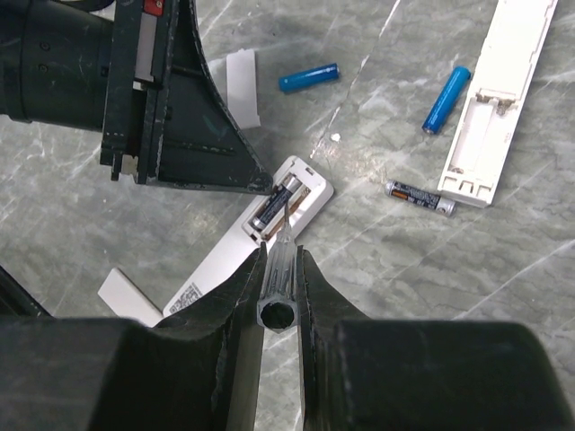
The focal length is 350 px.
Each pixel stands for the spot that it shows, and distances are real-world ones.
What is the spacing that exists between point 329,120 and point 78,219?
0.789 feet

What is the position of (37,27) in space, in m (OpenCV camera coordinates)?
(-0.110, -0.080, 0.150)

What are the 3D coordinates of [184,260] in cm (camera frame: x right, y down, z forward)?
(-8.6, 3.7, 27.7)

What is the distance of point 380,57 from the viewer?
24.1 centimetres

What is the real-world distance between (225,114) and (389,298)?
152 mm

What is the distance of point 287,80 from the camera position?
0.251 meters

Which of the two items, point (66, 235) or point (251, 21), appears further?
point (66, 235)

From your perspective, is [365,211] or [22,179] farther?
[22,179]

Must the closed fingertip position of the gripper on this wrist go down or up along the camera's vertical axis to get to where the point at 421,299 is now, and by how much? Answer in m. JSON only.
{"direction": "down", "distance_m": 0.035}

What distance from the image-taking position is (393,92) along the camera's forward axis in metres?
0.236

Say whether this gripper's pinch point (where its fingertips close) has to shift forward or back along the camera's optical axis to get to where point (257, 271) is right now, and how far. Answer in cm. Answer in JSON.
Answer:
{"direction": "back", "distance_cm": 3.5}

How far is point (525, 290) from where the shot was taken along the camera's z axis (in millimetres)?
202

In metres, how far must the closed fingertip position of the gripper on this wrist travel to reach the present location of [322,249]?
0.097

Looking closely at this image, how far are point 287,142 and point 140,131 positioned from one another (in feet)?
0.359

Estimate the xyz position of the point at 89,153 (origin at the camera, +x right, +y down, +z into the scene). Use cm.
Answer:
(-18.6, -5.5, 31.9)

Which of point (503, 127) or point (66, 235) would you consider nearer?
point (503, 127)

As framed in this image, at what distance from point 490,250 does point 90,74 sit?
0.233 metres

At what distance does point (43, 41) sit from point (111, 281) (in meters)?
0.199

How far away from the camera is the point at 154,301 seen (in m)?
0.283

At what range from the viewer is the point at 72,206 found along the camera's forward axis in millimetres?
321

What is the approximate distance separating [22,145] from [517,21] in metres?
0.428

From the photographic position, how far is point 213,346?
5.3cm

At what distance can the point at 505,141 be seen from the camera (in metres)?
0.195

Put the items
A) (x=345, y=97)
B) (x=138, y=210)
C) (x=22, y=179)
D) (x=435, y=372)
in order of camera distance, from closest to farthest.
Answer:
(x=435, y=372) → (x=345, y=97) → (x=138, y=210) → (x=22, y=179)

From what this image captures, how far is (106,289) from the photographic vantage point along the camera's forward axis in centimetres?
29.5

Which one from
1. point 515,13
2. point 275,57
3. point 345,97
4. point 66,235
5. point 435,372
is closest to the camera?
point 435,372

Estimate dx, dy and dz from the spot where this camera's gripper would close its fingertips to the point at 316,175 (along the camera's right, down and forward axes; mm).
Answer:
(20, -43, 78)
